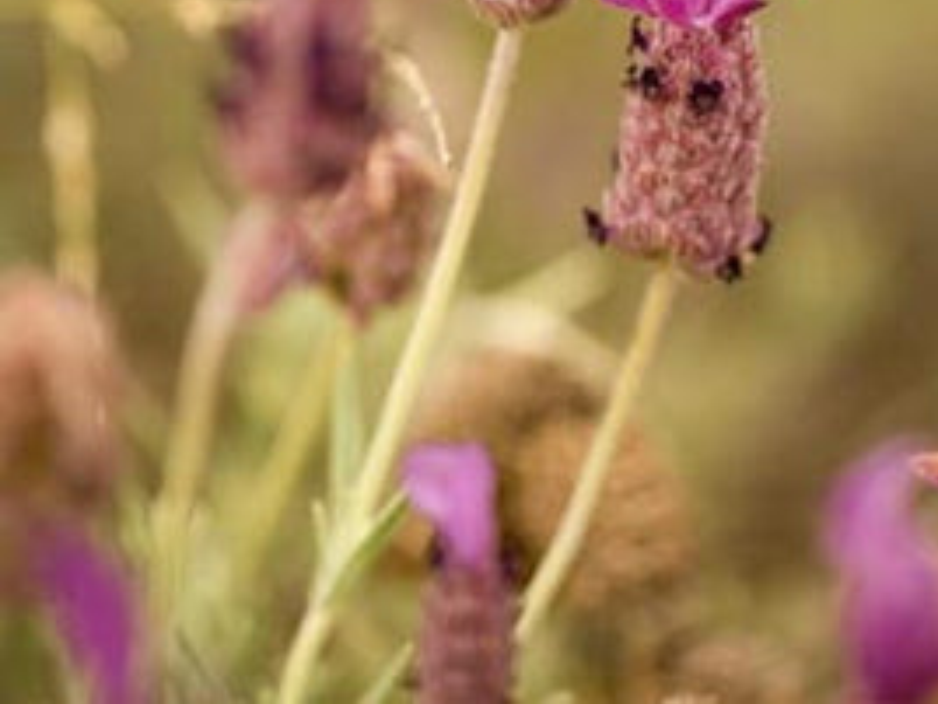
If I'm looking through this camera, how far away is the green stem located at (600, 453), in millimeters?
405
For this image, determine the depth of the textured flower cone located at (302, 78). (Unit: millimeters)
377
